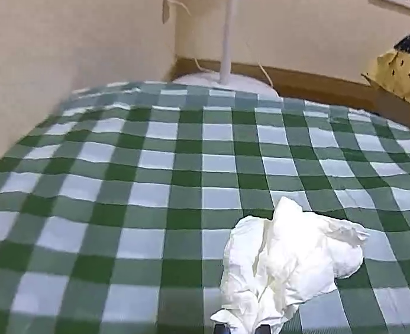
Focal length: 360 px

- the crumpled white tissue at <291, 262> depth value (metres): 0.130
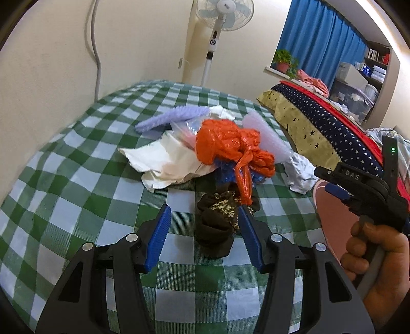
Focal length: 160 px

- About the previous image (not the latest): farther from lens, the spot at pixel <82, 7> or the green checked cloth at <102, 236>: spot at pixel <82, 7>
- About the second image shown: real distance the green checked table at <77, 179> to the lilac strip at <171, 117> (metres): 0.163
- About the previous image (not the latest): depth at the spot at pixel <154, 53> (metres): 1.071
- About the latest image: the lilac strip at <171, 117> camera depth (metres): 0.231
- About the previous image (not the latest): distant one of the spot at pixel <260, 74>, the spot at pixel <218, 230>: spot at pixel <260, 74>
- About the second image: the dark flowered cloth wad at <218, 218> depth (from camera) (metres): 0.129
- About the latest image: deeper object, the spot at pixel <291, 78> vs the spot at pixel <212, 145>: spot at pixel <291, 78>
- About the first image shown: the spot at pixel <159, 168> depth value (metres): 0.346
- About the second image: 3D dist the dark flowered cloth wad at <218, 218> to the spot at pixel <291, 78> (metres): 1.711
